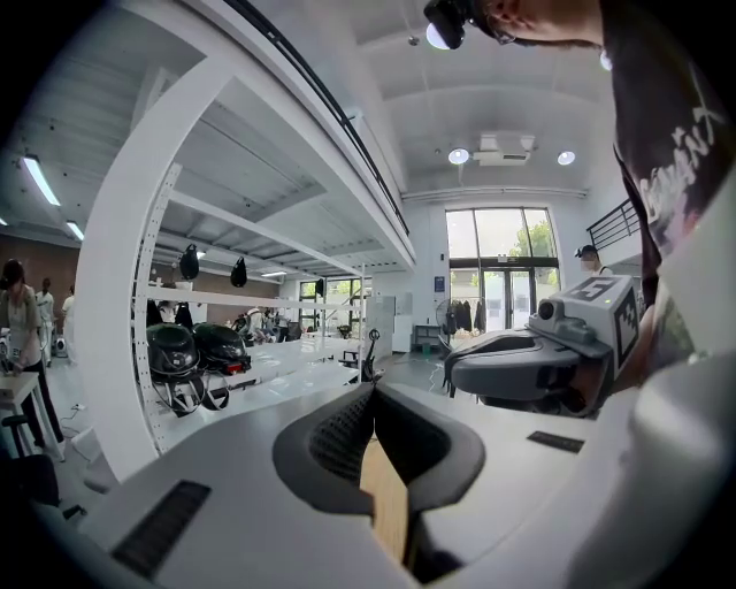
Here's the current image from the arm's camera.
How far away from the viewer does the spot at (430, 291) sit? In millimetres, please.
4612 mm
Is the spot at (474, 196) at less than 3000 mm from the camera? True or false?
False
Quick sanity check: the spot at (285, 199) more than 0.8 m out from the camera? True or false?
True
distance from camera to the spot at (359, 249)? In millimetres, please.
3572 mm
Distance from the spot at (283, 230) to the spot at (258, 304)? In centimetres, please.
252 cm
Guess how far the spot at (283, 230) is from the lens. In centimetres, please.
286 cm
